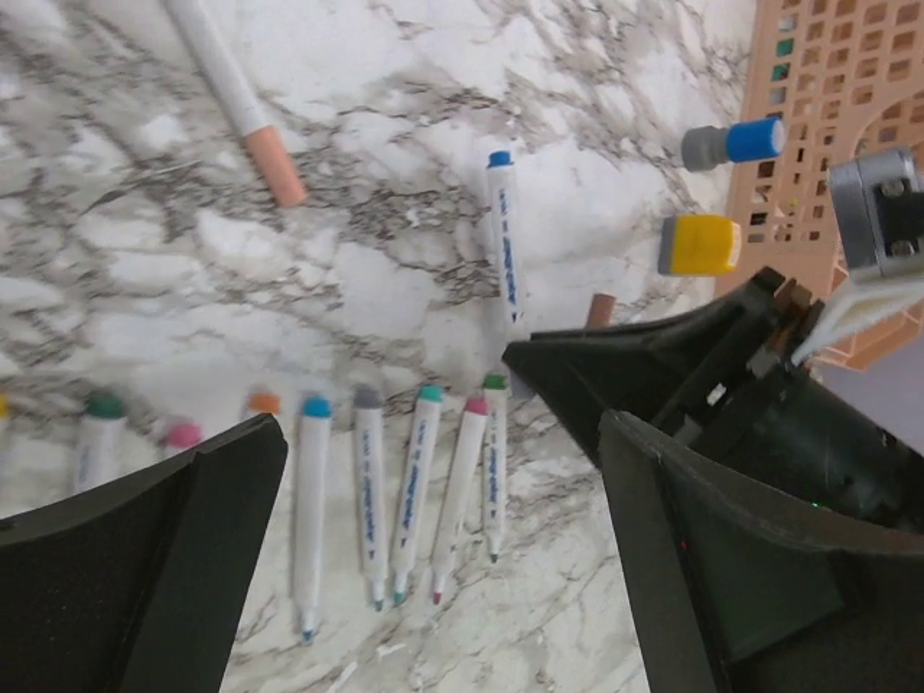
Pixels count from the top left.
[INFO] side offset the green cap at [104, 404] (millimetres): 117 left
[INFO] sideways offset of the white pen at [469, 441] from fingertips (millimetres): 9 right
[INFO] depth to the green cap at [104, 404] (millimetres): 193
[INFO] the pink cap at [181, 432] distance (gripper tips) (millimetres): 120
